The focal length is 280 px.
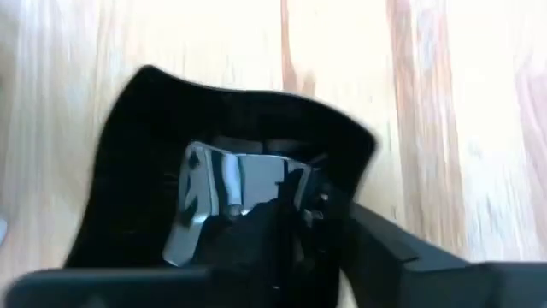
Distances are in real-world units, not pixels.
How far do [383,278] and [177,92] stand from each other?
10.7 centimetres

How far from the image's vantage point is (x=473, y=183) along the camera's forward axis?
106 millimetres

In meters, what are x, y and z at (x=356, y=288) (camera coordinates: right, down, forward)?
(0.025, 0.040, 0.084)

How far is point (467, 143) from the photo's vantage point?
4.27 inches

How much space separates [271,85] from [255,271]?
0.262ft

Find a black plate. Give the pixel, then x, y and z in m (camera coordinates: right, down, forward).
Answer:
(171,171), at (-0.046, 0.007, 0.123)

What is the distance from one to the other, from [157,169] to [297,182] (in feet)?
0.207

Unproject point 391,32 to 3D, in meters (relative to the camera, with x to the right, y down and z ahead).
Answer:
(0.050, -0.053, 0.118)

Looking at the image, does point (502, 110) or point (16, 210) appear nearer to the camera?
point (502, 110)

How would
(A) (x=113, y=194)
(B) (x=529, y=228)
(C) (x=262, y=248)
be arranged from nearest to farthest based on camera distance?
(C) (x=262, y=248)
(B) (x=529, y=228)
(A) (x=113, y=194)

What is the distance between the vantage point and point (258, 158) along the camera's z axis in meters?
0.116

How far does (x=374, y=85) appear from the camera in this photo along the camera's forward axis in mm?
116

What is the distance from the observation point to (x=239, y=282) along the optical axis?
5.4cm

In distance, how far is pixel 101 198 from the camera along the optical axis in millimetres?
123

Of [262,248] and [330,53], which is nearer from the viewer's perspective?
[262,248]

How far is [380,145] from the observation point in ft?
0.370

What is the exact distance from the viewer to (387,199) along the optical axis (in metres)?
0.110

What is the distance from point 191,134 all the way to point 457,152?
0.363ft
